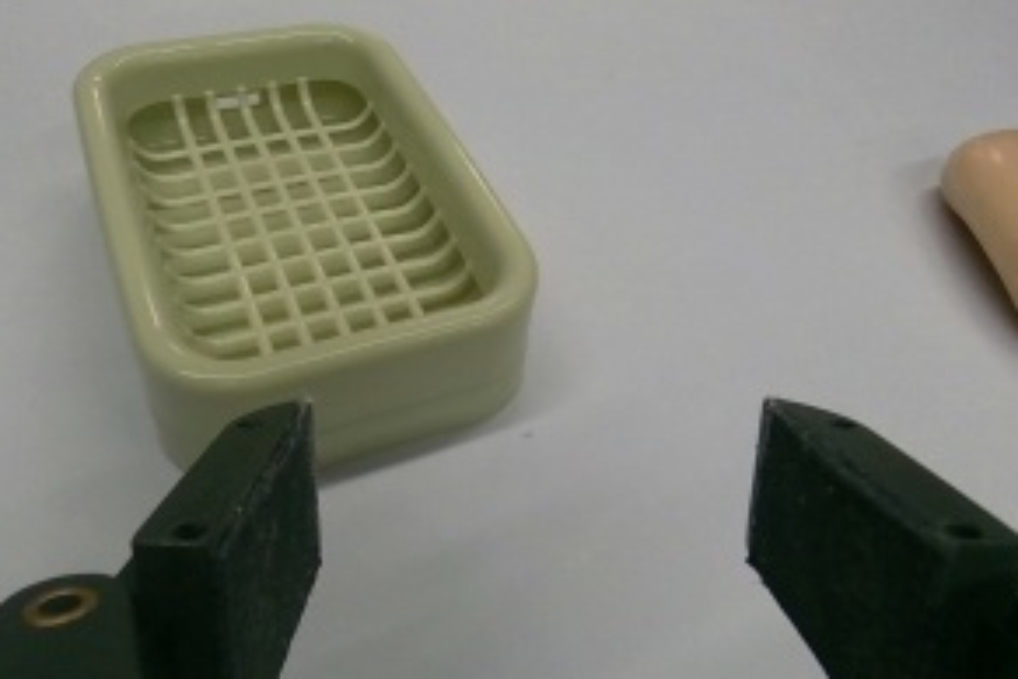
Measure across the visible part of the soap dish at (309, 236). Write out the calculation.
True size ≈ 8.3 cm
Edge pixels: (120, 284), (486, 189)
Apparent size = √((486 - 120)² + (284 - 189)²) = 378 px
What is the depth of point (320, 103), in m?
0.22
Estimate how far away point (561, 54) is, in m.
0.28
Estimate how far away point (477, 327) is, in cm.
15.5
